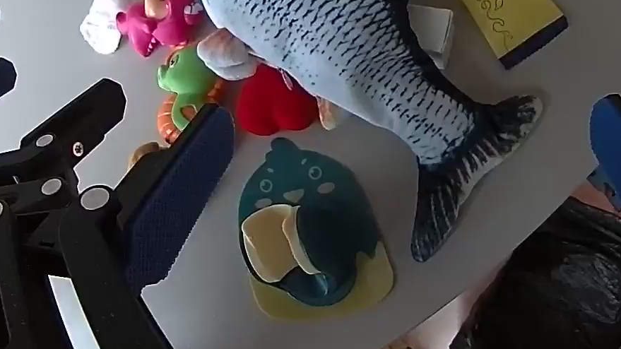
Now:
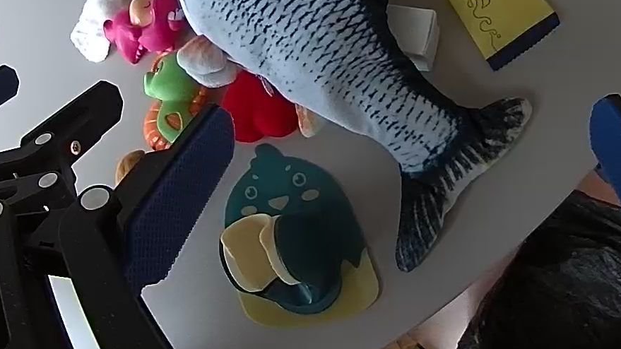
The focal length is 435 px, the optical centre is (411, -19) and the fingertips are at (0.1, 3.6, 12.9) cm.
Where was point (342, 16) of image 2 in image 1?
[368, 12]
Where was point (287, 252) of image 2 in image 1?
[307, 242]
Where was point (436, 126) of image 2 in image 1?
[454, 120]
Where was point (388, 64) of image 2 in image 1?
[409, 60]
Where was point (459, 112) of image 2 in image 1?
[475, 107]
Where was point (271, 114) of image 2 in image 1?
[289, 107]
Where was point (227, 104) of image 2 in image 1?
[244, 98]
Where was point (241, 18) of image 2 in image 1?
[266, 11]
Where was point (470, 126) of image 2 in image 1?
[486, 120]
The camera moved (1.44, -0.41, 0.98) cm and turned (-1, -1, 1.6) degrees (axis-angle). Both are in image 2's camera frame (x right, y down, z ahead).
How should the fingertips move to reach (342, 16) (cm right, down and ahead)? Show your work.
Same point in image 1: (368, 12)
Lens distortion: small
Corrected for the turn = (368, 12) rotated by (1, 1, -1.6) degrees = (376, 5)
Parallax in x = 376 - 342 = 34 px
Pixels from centre = 376 - 411 = -35 px
Depth = (focal length × move right - pixels from centre × move ahead) / parallax = (435 × 1.44 - (-35) × 0.98) / 34 = (626.4 - (-34.3)) / 34 = 660.7 / 34 = 19.4 cm
Right of the camera = (x - centre x) × depth / focal length = (342 - 411) × 19.4 / 435 = -3.1 cm
Down from the camera = (y - centre y) × depth / focal length = (16 - (-19)) × 19.4 / 435 = 1.6 cm
From the fingertips = (right, down, depth) - fingertips = (-3.1, 1.6, 19.4) - (0.1, 3.6, 12.9) = (-3.2, -2.0, 6.5) cm
Would closing now pinch that exact spot? no
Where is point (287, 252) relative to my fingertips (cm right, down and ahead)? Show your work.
Same point in image 1: (307, 242)
Lens distortion: too large to triangulate
Depth by eye ≈ 15.7 cm
Right of the camera ≈ -5.4 cm
Down from the camera ≈ 11.8 cm
From the fingertips = (right, down, depth) - fingertips = (-5.4, 11.8, 15.7) - (0.1, 3.6, 12.9) = (-5.5, 8.2, 2.8) cm
Would closing now pinch that exact spot? no
